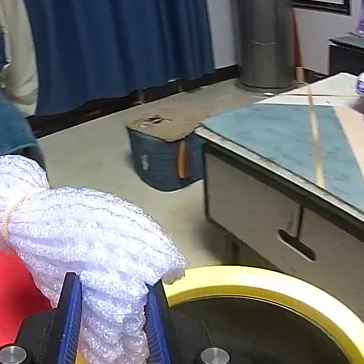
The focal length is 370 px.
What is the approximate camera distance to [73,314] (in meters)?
0.091

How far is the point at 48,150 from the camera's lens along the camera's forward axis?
181.4cm

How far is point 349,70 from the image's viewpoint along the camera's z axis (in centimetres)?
163.7

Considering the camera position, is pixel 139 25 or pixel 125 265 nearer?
pixel 125 265

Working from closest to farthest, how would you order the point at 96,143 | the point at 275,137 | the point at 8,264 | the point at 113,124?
the point at 8,264 → the point at 275,137 → the point at 96,143 → the point at 113,124

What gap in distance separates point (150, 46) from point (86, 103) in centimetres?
50.6

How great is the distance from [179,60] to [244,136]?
156.4 cm

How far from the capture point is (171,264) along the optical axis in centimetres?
11.0

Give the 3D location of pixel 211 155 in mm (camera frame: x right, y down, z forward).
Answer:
(70, -60, 857)

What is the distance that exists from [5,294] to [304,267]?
620 millimetres

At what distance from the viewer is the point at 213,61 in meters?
2.306

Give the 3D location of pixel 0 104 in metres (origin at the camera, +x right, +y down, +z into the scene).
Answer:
(-0.593, -0.264, 1.098)

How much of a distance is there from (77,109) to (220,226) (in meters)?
1.395

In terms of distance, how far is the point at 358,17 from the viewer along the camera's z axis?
1.863 metres

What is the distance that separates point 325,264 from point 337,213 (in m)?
0.129

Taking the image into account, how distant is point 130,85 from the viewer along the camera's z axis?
6.930 ft

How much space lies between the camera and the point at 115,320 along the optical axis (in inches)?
4.05

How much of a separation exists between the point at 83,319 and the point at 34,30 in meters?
1.936

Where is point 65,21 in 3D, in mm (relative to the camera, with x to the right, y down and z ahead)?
(-581, -856, 1734)

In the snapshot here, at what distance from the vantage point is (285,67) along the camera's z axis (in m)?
2.246

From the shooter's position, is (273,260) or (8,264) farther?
(273,260)

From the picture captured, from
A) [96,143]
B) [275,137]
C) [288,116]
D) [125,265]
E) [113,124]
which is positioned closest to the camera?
[125,265]

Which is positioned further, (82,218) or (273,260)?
(273,260)
